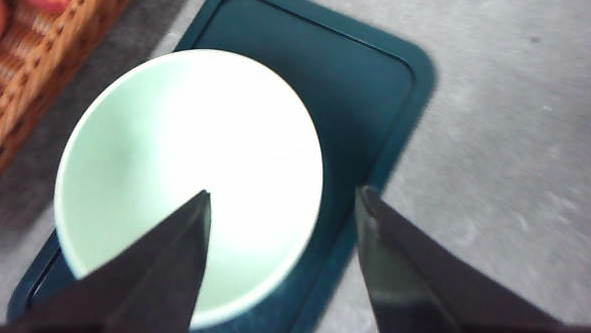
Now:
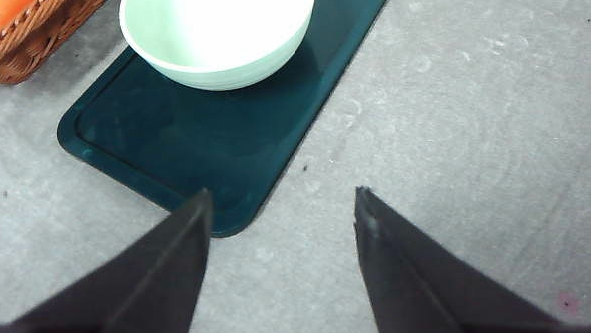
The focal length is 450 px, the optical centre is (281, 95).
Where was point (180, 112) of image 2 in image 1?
hidden
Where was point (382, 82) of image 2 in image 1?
hidden
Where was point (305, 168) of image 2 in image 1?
out of view
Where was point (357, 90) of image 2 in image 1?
hidden
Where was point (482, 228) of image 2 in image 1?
out of view
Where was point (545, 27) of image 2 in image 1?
out of view
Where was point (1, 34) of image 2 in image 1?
out of view
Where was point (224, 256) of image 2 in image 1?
out of view
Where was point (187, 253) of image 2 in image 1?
on the gripper
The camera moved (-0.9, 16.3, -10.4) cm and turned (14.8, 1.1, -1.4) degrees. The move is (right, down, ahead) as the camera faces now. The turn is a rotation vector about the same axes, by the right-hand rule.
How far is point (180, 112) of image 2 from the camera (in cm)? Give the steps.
In image 1: hidden, so can't triangulate
Estimated depth ≈ 32.5 cm
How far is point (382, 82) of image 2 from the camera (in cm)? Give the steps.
In image 1: hidden, so can't triangulate
Estimated depth ≈ 32.4 cm
